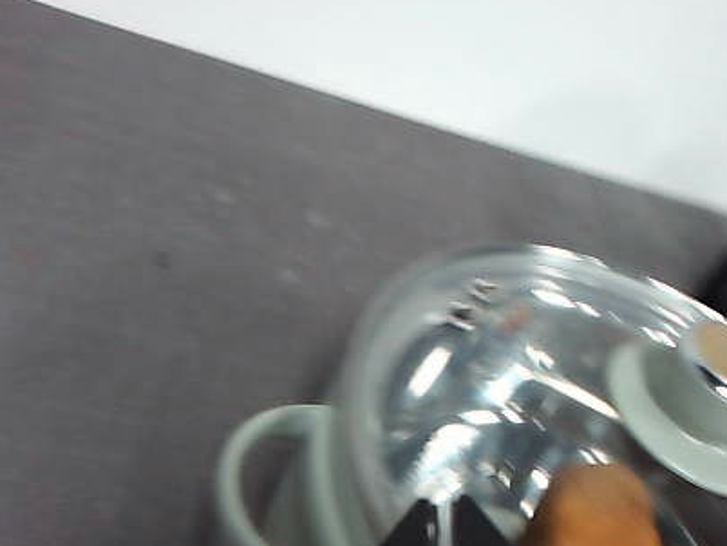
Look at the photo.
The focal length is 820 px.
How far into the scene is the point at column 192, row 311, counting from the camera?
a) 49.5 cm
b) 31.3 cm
a
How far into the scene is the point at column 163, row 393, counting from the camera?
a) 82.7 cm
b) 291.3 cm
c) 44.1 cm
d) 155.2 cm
c
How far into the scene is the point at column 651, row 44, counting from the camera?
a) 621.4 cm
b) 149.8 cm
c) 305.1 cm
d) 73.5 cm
d
